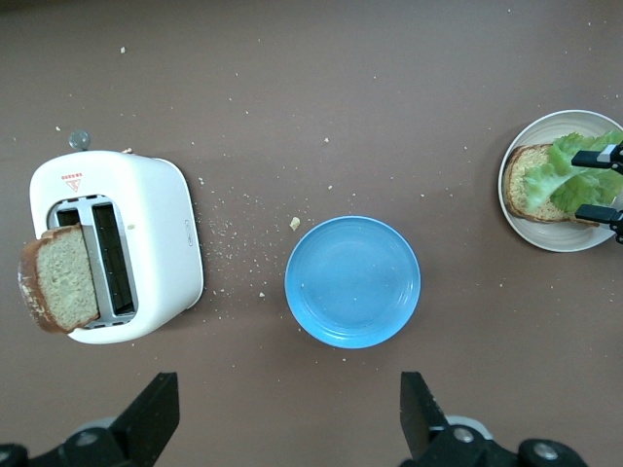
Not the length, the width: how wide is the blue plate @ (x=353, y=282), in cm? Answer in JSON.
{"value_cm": 19.7}
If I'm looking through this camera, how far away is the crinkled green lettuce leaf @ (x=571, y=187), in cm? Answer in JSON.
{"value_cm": 51.6}
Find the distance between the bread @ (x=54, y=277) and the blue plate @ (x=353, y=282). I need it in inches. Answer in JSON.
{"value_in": 14.8}
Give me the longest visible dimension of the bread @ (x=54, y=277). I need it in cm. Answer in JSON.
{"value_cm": 10.5}
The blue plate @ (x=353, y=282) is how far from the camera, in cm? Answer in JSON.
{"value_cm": 57.0}
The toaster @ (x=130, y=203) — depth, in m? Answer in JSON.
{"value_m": 0.415}
